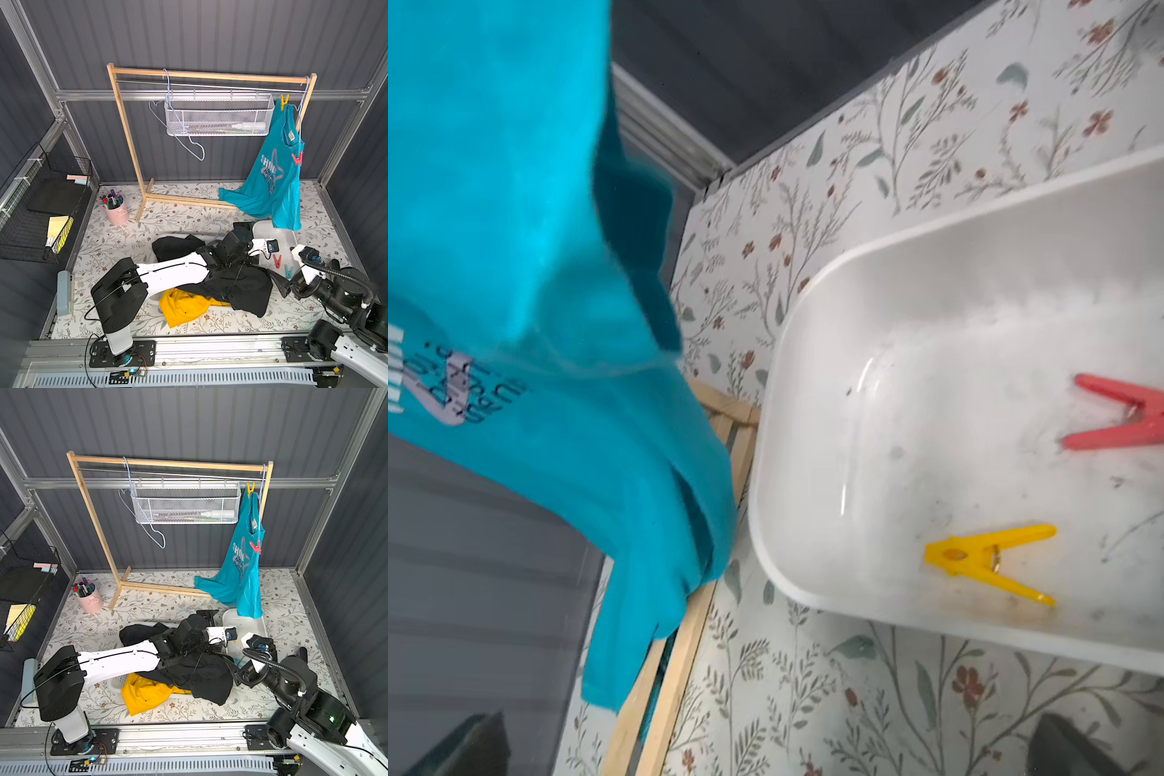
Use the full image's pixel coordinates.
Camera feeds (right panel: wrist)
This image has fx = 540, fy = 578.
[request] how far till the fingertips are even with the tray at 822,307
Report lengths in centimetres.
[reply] about 22.2 cm
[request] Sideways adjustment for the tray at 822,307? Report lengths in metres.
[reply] right 0.033 m
